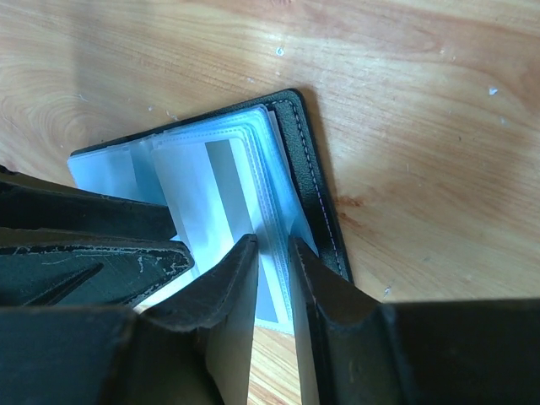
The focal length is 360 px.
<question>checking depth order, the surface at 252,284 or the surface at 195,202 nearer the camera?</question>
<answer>the surface at 252,284</answer>
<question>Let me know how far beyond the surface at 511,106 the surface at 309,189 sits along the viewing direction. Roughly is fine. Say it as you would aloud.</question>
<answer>four centimetres</answer>
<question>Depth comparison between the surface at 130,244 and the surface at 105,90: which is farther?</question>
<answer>the surface at 105,90</answer>
